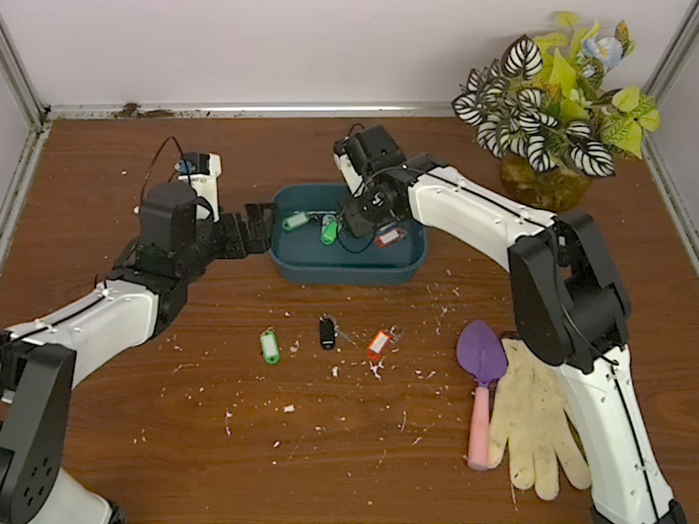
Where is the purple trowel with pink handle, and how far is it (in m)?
(483, 350), 0.906 m
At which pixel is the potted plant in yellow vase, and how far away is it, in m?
(546, 108), 0.905 m
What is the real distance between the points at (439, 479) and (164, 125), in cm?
78.7
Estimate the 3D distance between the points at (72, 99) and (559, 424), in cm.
103.6
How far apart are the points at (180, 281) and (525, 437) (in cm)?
50.4
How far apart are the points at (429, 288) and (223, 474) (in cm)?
40.2
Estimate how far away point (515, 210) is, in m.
0.660
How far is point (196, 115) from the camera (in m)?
1.282
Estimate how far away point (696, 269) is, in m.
1.052
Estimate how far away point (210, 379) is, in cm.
90.6
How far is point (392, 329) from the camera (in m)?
0.947
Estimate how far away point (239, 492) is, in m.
0.808
